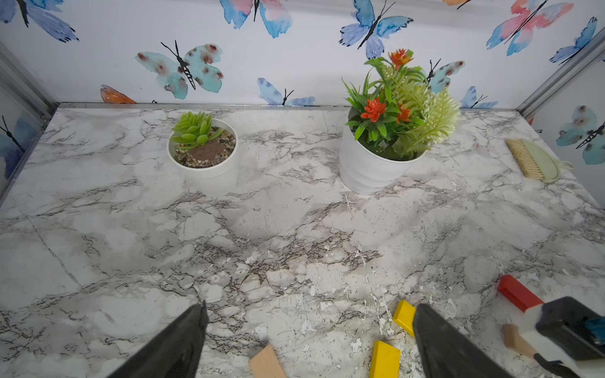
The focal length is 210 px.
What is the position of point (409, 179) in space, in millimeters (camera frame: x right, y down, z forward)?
(212, -25, 430)

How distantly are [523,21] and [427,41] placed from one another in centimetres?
19.3

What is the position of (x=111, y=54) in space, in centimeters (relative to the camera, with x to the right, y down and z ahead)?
(-34.2, -23.0, 37.4)

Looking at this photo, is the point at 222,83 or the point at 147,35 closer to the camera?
the point at 147,35

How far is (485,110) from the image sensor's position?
0.59 metres

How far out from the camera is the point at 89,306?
0.856ft

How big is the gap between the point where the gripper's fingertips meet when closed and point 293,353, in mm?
223

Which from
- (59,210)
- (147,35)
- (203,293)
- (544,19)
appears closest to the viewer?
(203,293)

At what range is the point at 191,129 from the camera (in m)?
0.27

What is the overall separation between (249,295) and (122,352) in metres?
0.15

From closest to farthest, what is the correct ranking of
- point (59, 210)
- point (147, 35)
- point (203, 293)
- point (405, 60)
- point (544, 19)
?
point (405, 60) → point (203, 293) → point (59, 210) → point (147, 35) → point (544, 19)

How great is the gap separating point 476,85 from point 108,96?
0.85 meters

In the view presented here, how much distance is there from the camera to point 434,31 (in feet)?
1.38

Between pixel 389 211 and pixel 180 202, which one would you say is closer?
pixel 180 202

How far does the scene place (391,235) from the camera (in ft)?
1.20

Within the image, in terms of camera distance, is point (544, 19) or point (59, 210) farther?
point (544, 19)

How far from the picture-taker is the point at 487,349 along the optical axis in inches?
11.85

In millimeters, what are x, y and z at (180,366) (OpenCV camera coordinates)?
(-46, 60, 78)

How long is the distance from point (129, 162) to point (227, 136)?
7.51 inches

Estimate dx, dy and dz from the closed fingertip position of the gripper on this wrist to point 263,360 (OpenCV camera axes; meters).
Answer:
(-0.050, 0.135, 0.154)

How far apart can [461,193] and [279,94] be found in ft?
1.43

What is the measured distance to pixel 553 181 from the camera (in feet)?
1.57

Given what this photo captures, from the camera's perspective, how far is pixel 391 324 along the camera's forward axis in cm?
29.9

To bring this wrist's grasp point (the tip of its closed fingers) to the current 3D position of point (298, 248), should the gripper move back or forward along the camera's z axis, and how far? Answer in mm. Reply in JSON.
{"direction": "forward", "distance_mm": 237}

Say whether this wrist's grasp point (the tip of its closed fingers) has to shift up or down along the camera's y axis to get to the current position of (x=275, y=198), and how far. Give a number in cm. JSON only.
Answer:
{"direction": "up", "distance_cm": 4.0}

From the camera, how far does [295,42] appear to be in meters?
0.40

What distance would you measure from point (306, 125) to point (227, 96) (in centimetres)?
18.7
